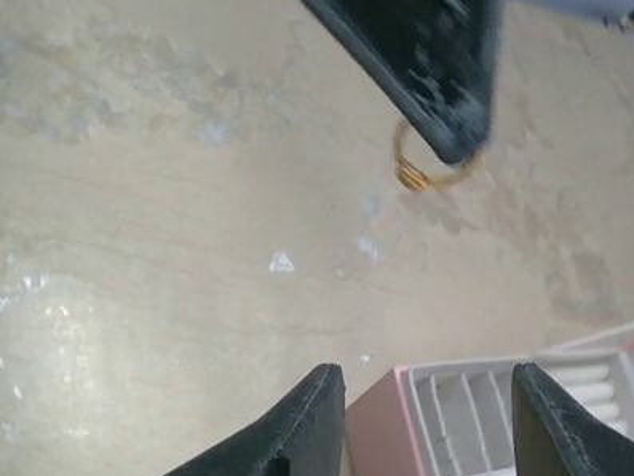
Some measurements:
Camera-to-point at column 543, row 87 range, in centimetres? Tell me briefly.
70.1cm from the camera.
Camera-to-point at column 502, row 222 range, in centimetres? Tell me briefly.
57.3cm from the camera.
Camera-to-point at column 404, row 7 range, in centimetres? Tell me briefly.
15.3cm from the camera.
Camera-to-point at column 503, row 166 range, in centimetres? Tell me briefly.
61.2cm from the camera.
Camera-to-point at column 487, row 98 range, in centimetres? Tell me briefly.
15.9cm from the camera.
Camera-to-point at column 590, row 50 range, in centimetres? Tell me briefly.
77.7cm from the camera.
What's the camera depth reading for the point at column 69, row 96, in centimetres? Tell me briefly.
Depth: 48.8cm.
